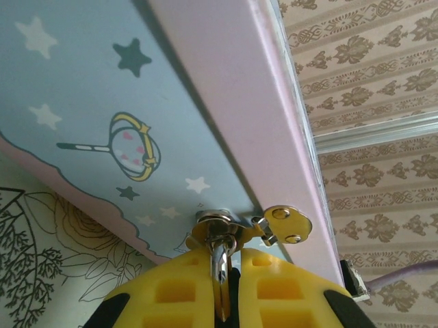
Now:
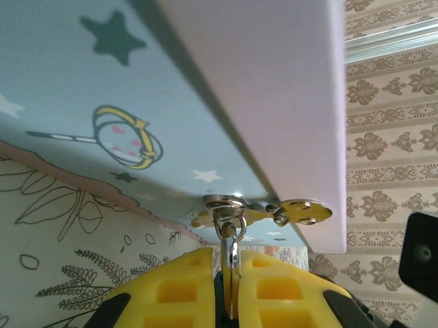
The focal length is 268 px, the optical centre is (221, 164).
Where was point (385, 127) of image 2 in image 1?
[394, 209]
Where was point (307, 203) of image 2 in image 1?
moved
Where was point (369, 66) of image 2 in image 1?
[373, 151]
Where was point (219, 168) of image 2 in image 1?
moved
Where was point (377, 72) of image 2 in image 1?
[380, 156]
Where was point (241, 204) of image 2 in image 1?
moved
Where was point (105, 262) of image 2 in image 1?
out of view
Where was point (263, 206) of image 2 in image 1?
moved
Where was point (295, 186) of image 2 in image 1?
moved
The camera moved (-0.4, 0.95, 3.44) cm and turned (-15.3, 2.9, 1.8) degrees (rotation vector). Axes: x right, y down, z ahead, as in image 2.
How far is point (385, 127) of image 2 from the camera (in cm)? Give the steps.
Match in image 1: (394, 209)
Lens distortion: small
With the camera's turn undone = (394, 209) rotated by (15.3, -2.9, -1.8) degrees = (375, 132)
Disparity in x = 375 − 385 = -10 px
Pixels from centre = 375 − 221 = 154 px
Depth = (focal length × move right − pixels from centre × move ahead) ÷ disparity = (268 × (-0.4) − 154 × 3.44) ÷ (-10) = (-107.2 − 529.76) ÷ (-10) = -636.96 ÷ (-10) = 63.7 cm
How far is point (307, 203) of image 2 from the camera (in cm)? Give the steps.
Match in image 1: it moved, so can't triangulate
Depth by eye ≈ 7.5 cm
